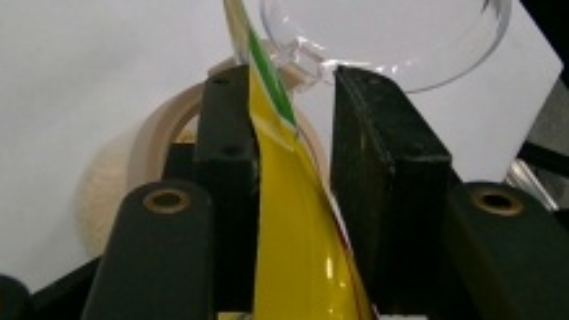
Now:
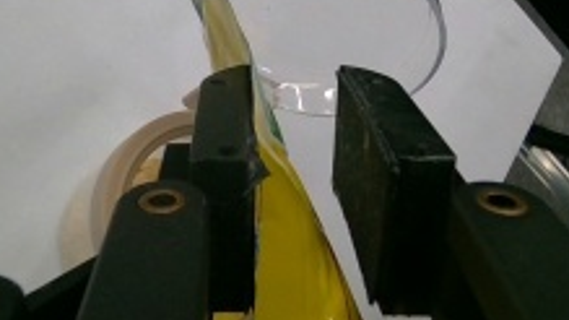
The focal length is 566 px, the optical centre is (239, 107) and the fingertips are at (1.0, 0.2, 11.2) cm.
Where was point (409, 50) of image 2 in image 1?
[463, 31]
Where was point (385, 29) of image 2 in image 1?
[443, 8]
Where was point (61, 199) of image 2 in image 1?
[80, 163]
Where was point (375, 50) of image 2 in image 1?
[427, 29]
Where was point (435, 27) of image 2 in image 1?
[492, 10]
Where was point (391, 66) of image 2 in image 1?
[440, 46]
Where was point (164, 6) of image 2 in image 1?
out of view
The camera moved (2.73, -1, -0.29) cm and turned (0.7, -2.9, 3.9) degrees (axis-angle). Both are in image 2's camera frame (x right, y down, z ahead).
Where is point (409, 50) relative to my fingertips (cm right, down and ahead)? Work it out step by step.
Match in image 1: (463, 31)
Lens distortion: small
Corrected for the turn = (463, 31) rotated by (-0.7, 2.9, -3.9) degrees = (491, 20)
Disparity in x = 491 - 409 = 82 px
Pixels from centre = 491 - 239 = 252 px
Depth = (focal length * move right - pixels from centre * move ahead) / disparity = (566 * 2.73 - 252 * (-0.29)) / 82 = (1545.18 - (-73.08)) / 82 = 1618.26 / 82 = 19.7 cm
Right of the camera = (x - centre x) * depth / focal length = (409 - 239) * 19.7 / 566 = 5.9 cm
Down from the camera = (y - centre y) * depth / focal length = (50 - 107) * 19.7 / 566 = -2.0 cm
Offset = (right, down, depth) - fingertips = (5.9, -2.0, 19.7) - (1.0, 0.2, 11.2) = (4.9, -2.2, 8.5) cm
Between the fingers? no
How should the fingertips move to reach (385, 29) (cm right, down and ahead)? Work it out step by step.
Match in image 1: (443, 8)
Lens distortion: small
Corrected for the turn = (443, 8) rotated by (-0.7, 2.9, -3.9) degrees = (468, -2)
Disparity in x = 468 - 385 = 83 px
Pixels from centre = 468 - 239 = 229 px
Depth = (focal length * move right - pixels from centre * move ahead) / disparity = (566 * 2.73 - 229 * (-0.29)) / 83 = (1545.18 - (-66.41)) / 83 = 1611.59 / 83 = 19.4 cm
Right of the camera = (x - centre x) * depth / focal length = (385 - 239) * 19.4 / 566 = 5.0 cm
Down from the camera = (y - centre y) * depth / focal length = (29 - 107) * 19.4 / 566 = -2.7 cm
Offset = (right, down, depth) - fingertips = (5.0, -2.7, 19.4) - (1.0, 0.2, 11.2) = (4.0, -2.9, 8.2) cm
Between the fingers? no
